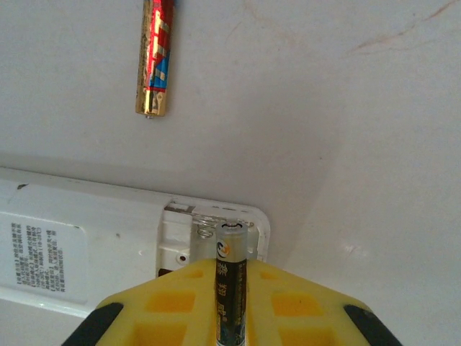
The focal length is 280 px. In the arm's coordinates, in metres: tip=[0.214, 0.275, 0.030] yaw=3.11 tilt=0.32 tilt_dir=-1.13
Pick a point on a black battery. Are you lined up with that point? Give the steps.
Black battery: pixel (231, 285)
Where the gripper would land: (233, 274)
Error right in the image ≈ 0.002 m
Error up in the image ≈ 0.004 m
Image right, in the arm's axes = (cos(yaw), sin(yaw)) = (cos(3.11), sin(3.11)) = (-1.000, 0.032)
Image up, in the arm's axes = (-sin(yaw), cos(yaw)) = (-0.032, -1.000)
Move = error right * image right + error up * image up = 0.002 * (-1.000, 0.032) + 0.004 * (-0.032, -1.000) = (-0.002, -0.004) m
New position = tip + move = (0.214, 0.275) + (-0.002, -0.004) = (0.212, 0.271) m
Length of the move = sqrt((-0.002)^2 + (-0.004)^2) = 0.004 m
Lined up (within 0.02 m)? 0.004 < 0.02, so yes
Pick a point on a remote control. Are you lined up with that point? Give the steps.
Remote control: pixel (80, 249)
Where the gripper would land: (233, 274)
Error right in the image ≈ -0.051 m
Error up in the image ≈ 0.007 m
Image right, in the arm's axes = (cos(yaw), sin(yaw)) = (cos(3.11), sin(3.11)) = (-1.000, 0.032)
Image up, in the arm's axes = (-sin(yaw), cos(yaw)) = (-0.032, -1.000)
Move = error right * image right + error up * image up = -0.051 * (-1.000, 0.032) + 0.007 * (-0.032, -1.000) = (0.051, -0.009) m
New position = tip + move = (0.214, 0.275) + (0.051, -0.009) = (0.265, 0.266) m
Length of the move = sqrt(0.051^2 + (-0.009)^2) = 0.052 m
Lined up (within 0.02 m)? 0.052 >= 0.02, so no
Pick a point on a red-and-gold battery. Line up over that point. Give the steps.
Red-and-gold battery: pixel (154, 58)
Where the gripper would land: (233, 274)
Error right in the image ≈ -0.026 m
Error up in the image ≈ 0.069 m
Image right, in the arm's axes = (cos(yaw), sin(yaw)) = (cos(3.11), sin(3.11)) = (-1.000, 0.032)
Image up, in the arm's axes = (-sin(yaw), cos(yaw)) = (-0.032, -1.000)
Move = error right * image right + error up * image up = -0.026 * (-1.000, 0.032) + 0.069 * (-0.032, -1.000) = (0.024, -0.070) m
New position = tip + move = (0.214, 0.275) + (0.024, -0.070) = (0.238, 0.205) m
Length of the move = sqrt(0.024^2 + (-0.070)^2) = 0.074 m
Lined up before the move (within 0.02 m)? 0.074 >= 0.02, so no
